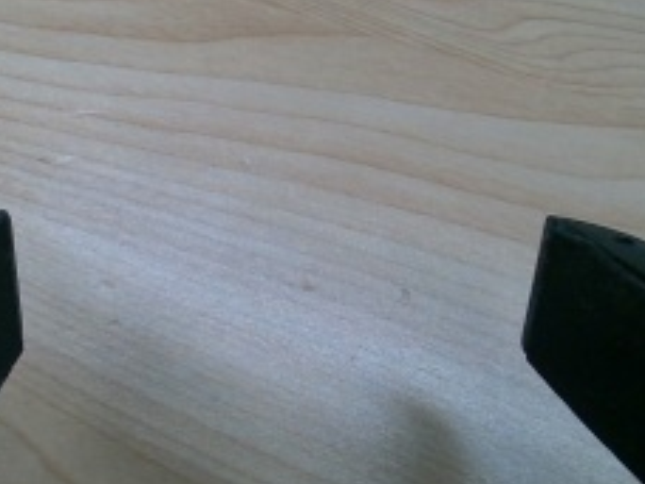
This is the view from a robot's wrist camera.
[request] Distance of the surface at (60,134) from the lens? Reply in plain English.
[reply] The estimated depth of the surface at (60,134) from the camera is 14.3 cm.
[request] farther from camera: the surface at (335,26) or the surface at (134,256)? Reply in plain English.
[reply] When the surface at (335,26) and the surface at (134,256) are compared by camera distance, the farther is the surface at (335,26).
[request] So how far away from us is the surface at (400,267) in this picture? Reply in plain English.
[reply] Seen from the camera, the surface at (400,267) lies at a depth of 13.9 cm.
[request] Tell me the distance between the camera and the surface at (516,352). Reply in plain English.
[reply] From the look of it, the surface at (516,352) is 13.3 cm from the camera.
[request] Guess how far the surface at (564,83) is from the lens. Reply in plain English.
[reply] The depth of the surface at (564,83) is 17.5 cm.
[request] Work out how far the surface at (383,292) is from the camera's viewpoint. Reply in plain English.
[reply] The distance from the camera to the surface at (383,292) is 13.5 cm.
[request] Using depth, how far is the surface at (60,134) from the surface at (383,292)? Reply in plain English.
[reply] The segment joining the surface at (60,134) and the surface at (383,292) has a length of 8.6 cm.
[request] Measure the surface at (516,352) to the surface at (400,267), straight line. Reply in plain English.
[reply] Measured point to point, the surface at (516,352) and the surface at (400,267) are 2.8 cm apart.
